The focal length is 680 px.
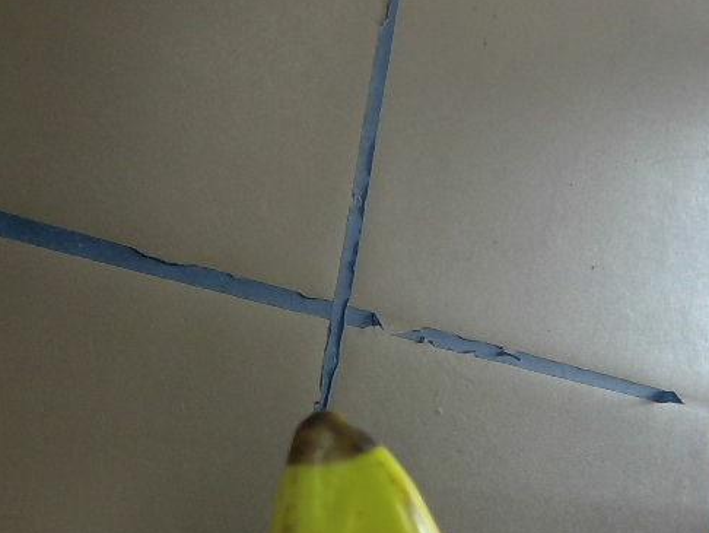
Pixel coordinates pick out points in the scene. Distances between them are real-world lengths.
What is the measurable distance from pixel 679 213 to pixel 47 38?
0.47 meters

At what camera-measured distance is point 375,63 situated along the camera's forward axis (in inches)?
14.98

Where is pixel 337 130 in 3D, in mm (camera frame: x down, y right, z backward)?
(-72, -9, -363)

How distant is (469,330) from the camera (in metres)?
0.41

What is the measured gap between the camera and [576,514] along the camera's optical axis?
1.505ft

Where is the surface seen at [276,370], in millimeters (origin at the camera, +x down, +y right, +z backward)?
(52, -39, -334)

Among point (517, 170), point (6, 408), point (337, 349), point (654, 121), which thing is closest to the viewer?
point (6, 408)

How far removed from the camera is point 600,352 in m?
0.48

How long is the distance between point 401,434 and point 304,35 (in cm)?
22.0

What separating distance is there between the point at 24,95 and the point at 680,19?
1.645ft

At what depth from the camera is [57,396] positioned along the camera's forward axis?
0.28 metres

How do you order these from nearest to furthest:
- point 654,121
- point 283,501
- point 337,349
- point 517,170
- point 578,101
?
point 283,501 → point 337,349 → point 517,170 → point 578,101 → point 654,121

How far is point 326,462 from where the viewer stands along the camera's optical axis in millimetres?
134

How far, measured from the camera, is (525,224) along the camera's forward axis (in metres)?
0.44

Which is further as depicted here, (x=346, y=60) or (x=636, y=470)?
(x=636, y=470)

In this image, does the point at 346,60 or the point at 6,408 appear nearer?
the point at 6,408

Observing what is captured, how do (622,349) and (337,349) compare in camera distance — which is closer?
(337,349)

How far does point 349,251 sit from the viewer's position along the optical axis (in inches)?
14.31

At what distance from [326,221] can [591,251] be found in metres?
0.22

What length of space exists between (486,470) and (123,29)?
31.4 centimetres

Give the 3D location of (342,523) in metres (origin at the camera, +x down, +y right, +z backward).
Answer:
(0.051, -0.002, -0.132)

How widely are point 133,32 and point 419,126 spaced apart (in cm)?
16.6

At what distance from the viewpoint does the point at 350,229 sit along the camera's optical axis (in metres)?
0.36
